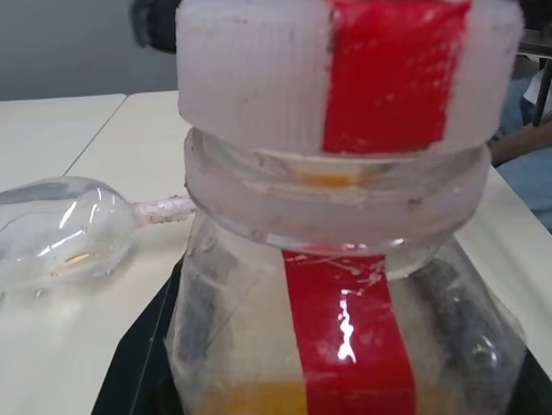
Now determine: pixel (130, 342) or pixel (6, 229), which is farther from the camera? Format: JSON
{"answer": "pixel (6, 229)"}
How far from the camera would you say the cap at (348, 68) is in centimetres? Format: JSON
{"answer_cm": 6}
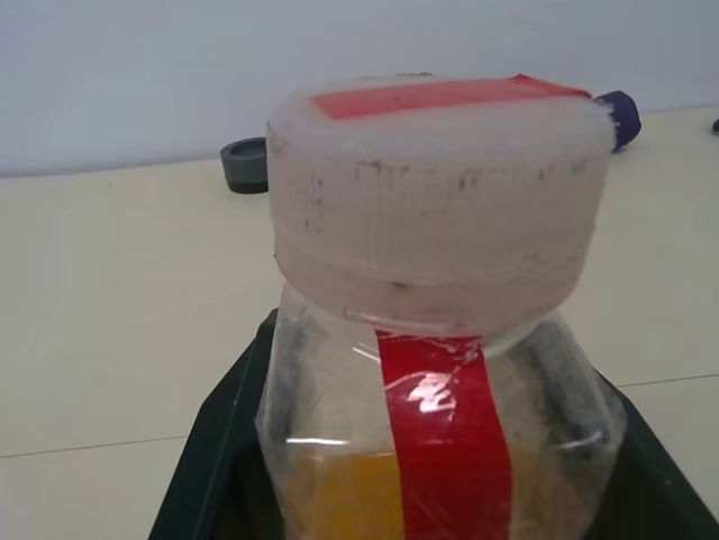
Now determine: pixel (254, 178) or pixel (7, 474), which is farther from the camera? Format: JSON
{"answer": "pixel (254, 178)"}
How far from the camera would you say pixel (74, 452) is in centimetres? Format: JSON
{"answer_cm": 20}
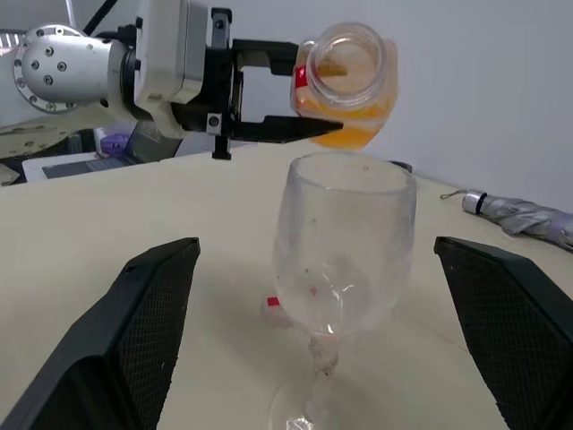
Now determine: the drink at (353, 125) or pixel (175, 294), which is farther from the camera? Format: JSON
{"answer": "drink at (353, 125)"}
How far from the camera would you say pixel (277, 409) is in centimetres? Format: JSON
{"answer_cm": 23}
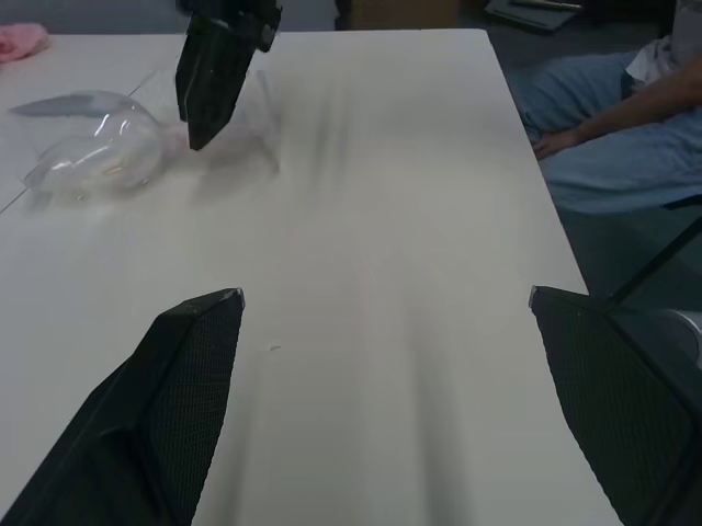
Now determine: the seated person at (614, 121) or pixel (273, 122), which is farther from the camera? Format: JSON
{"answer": "seated person at (614, 121)"}
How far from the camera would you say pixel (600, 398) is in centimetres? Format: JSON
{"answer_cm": 7}
